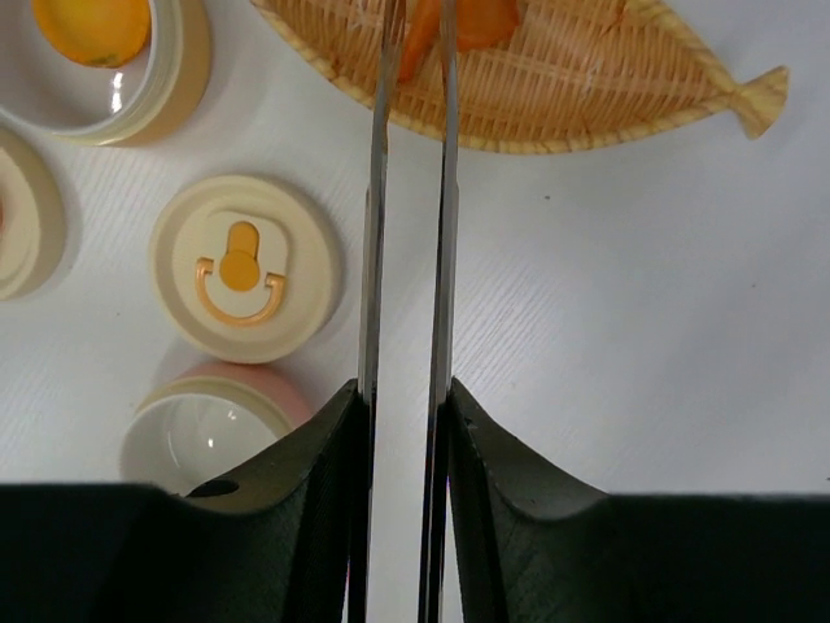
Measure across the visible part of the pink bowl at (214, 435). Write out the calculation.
Physical span: about 10.9 cm
Opposite edges: (119, 470), (283, 380)
Span in pixels = sqrt((283 - 119)^2 + (470 - 380)^2) = 187 px
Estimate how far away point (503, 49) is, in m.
0.27
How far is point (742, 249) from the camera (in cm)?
29.7
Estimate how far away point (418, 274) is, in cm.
31.5
